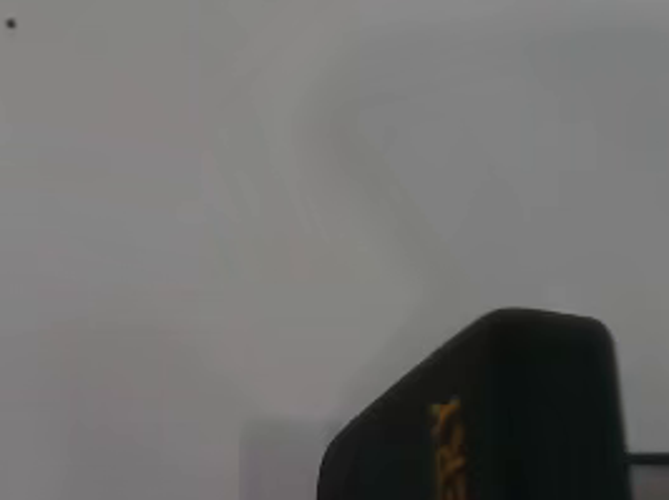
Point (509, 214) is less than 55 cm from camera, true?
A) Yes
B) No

A

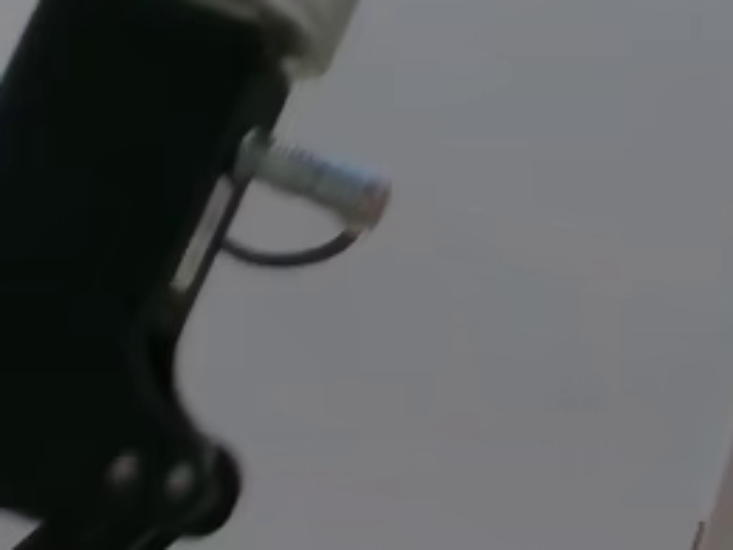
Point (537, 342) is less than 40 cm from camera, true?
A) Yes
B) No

B

